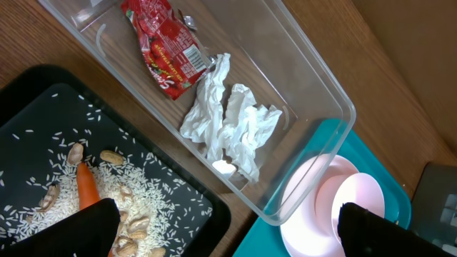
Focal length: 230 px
Operator: How far is the red snack wrapper at (166, 53) from the end of the gripper fingers? Give it in cm.
Robot: approx. 23.7 centimeters
Operator: Which direction and how far sideways to align the fingertips with the crumpled tissue at (232, 128)? Give it in cm.
Robot: right by 0.4 centimeters
Operator: Along the direction of approach, how far does the crumpled tissue at (232, 128) lie ahead of the tips? Give it in cm.
Robot: approx. 21.0 centimeters
